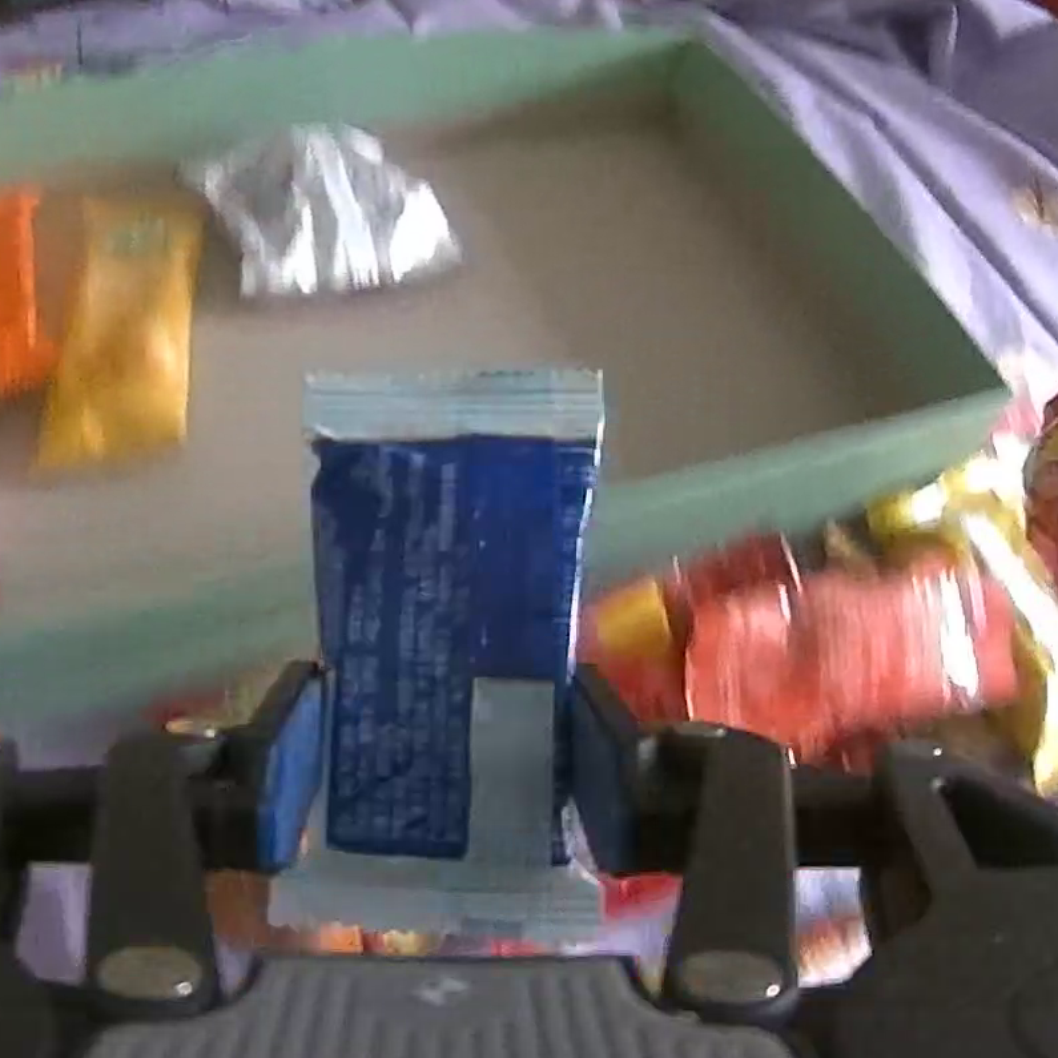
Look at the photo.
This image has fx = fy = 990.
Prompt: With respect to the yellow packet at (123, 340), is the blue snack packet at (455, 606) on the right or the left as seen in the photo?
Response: right

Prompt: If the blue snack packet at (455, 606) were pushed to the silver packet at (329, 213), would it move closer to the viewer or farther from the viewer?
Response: farther

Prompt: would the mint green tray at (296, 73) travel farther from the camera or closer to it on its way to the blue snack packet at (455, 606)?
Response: closer

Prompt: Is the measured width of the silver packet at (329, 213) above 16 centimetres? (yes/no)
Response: no

